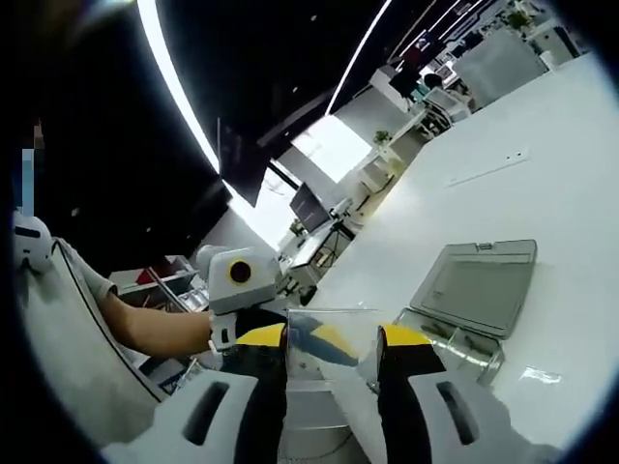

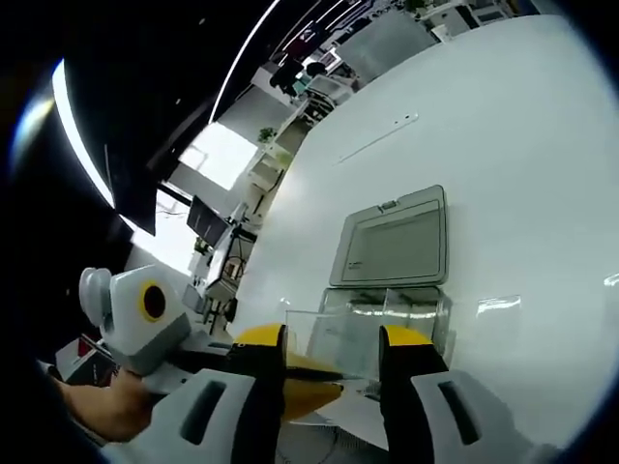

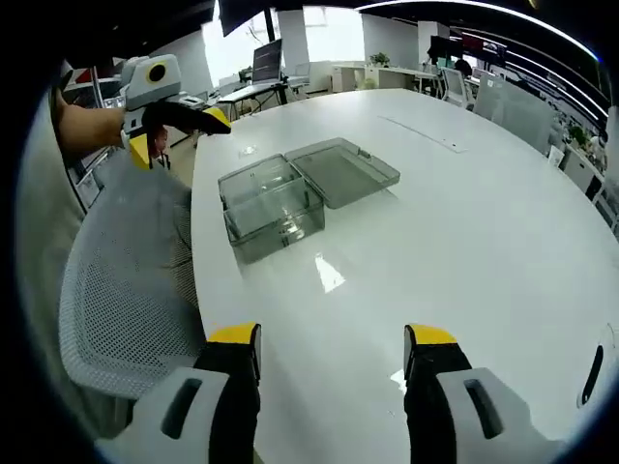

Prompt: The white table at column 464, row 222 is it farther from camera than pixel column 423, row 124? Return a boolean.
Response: False

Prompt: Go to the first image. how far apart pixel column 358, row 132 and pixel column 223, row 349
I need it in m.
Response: 5.57

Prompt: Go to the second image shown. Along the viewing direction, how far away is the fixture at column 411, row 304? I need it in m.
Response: 0.21

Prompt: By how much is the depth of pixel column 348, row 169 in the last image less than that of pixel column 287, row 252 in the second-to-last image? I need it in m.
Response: 0.22

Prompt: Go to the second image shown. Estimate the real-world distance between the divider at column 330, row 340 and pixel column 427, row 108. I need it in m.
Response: 0.50

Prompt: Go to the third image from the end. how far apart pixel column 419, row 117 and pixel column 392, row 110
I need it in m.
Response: 2.28

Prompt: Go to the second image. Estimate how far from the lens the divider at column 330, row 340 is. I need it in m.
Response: 0.25

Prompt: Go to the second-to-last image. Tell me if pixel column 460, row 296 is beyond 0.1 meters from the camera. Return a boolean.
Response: True

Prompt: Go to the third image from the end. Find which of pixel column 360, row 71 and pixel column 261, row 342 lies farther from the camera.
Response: pixel column 360, row 71

